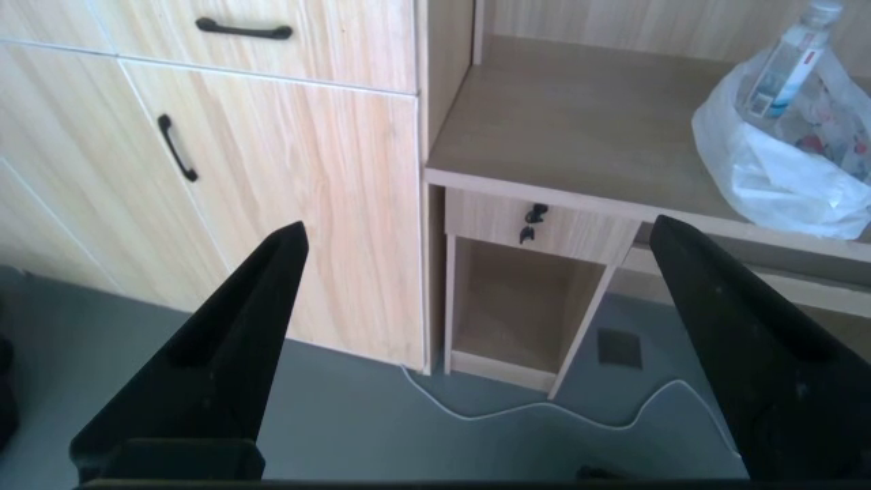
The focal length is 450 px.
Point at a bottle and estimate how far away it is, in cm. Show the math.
Pixel: (803, 42)
Edges: (775, 48), (810, 72)
Apparent span = √((810 - 775)² + (72 - 48)²) = 42 px
Physical span ≈ 5.1 cm
Depth = focal length × physical span / apparent span = 450 × 5.1 / 42 = 54.6 cm
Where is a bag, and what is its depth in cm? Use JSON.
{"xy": [787, 189], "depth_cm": 48.5}
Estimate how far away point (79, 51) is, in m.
0.576
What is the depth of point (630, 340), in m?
1.080
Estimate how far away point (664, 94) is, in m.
0.703
